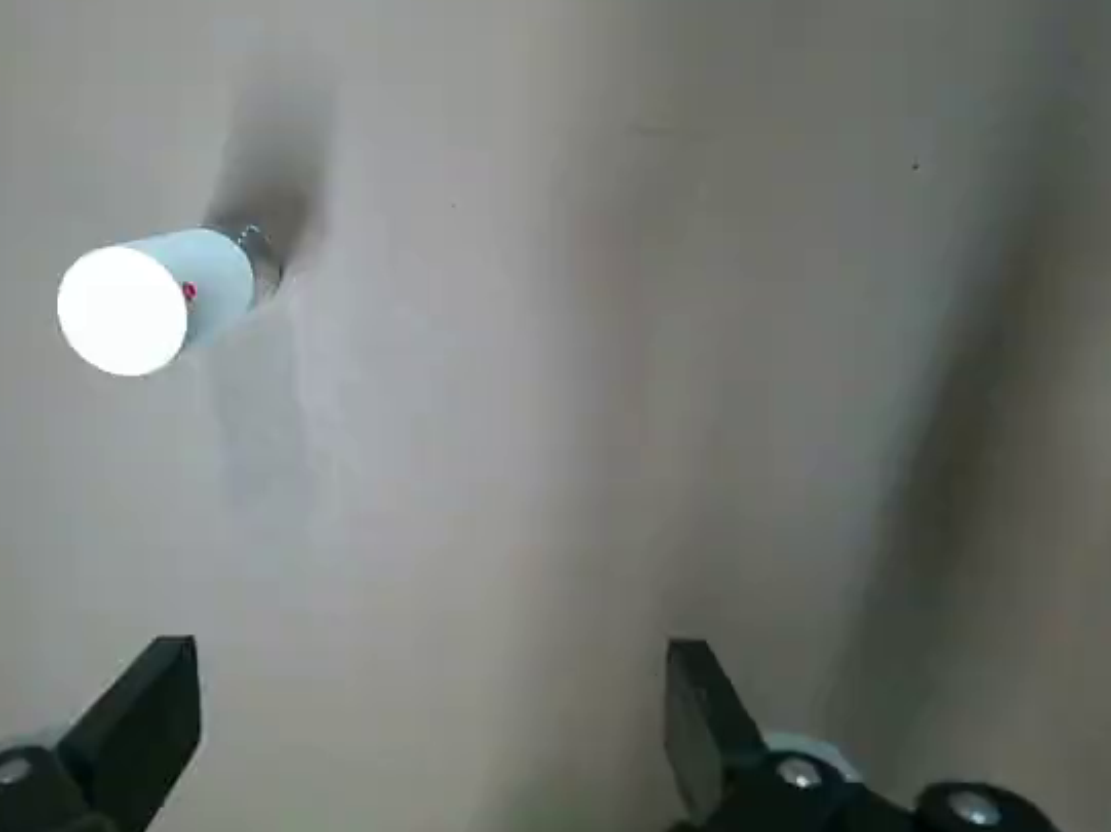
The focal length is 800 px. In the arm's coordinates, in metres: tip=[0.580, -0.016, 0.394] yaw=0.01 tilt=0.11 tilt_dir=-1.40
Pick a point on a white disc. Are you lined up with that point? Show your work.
White disc: at (122, 309)
Where the gripper would land: (467, 330)
Gap right in the picture ≈ -0.152 m
Gap up in the picture ≈ 0.040 m
Picture right, in the arm's axes = (cos(yaw), sin(yaw)) = (cos(0.01), sin(0.01)) = (1.000, 0.010)
Picture up, in the arm's axes = (-sin(yaw), cos(yaw)) = (-0.010, 1.000)
Move = gap right × picture right + gap up × picture up = -0.152 × (1.000, 0.010) + 0.040 × (-0.010, 1.000) = (-0.152, 0.038) m
Target = tip + move = (0.580, -0.016) + (-0.152, 0.038) = (0.428, 0.022) m
Distance to move = √((-0.152)² + 0.038²) = 0.157 m
Lined up (within 0.02 m)? 0.157 ≥ 0.02, so no
